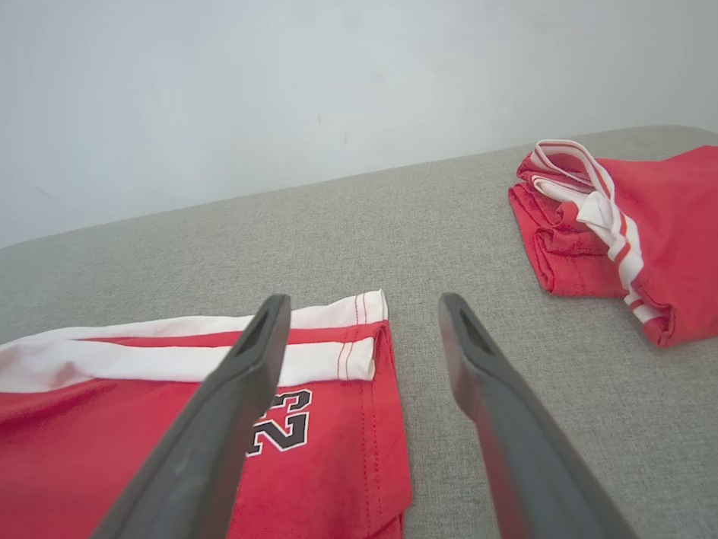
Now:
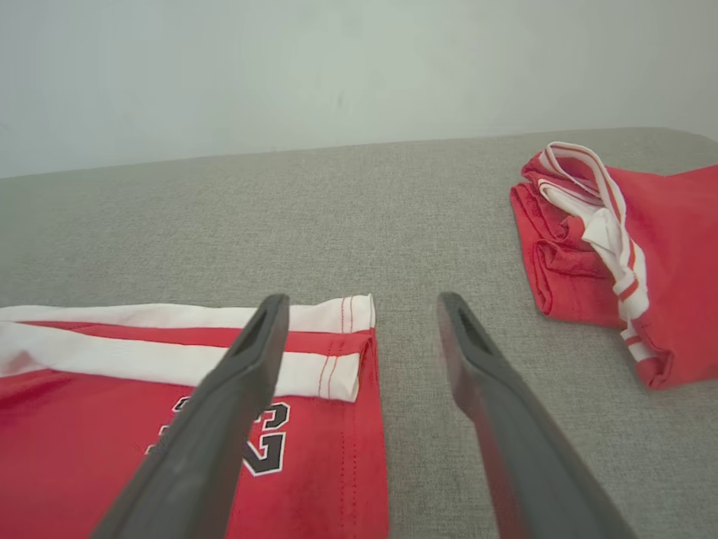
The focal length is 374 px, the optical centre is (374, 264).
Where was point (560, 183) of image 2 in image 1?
[553, 177]
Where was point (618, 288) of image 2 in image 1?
[612, 253]
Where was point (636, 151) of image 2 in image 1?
[629, 147]
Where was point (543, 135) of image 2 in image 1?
[537, 144]
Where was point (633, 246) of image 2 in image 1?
[624, 217]
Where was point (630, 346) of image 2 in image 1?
[635, 310]
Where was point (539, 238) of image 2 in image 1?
[537, 227]
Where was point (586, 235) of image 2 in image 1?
[580, 216]
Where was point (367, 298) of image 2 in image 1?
[378, 292]
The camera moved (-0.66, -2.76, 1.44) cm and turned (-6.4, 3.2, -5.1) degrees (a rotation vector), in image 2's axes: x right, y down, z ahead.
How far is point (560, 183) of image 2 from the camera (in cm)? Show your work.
Same point in image 1: (553, 177)
Lens distortion: small
Without the rotation = (553, 177) rotated by (6.4, -3.2, 5.1) degrees = (542, 150)
Parallax in y = 150 − 183 = -33 px
Pixels from centre = 150 − 264 = -114 px
Depth = (focal length × move down − pixels from centre × move ahead) ÷ parallax = (374 × (-2.76) − (-114) × 1.44) ÷ (-33) = (-1032.24 − (-164.16)) ÷ (-33) = -868.08 ÷ (-33) = 26.3 cm
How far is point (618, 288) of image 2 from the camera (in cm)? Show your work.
Same point in image 1: (612, 253)
Lens distortion: small
Without the rotation = (612, 253) rotated by (6.4, -3.2, 5.1) degrees = (587, 232)
Parallax in y = 232 − 288 = -56 px
Pixels from centre = 232 − 264 = -32 px
Depth = (focal length × move down − pixels from centre × move ahead) ÷ parallax = (374 × (-2.76) − (-32) × 1.44) ÷ (-56) = (-1032.24 − (-46.08)) ÷ (-56) = -986.16 ÷ (-56) = 17.6 cm
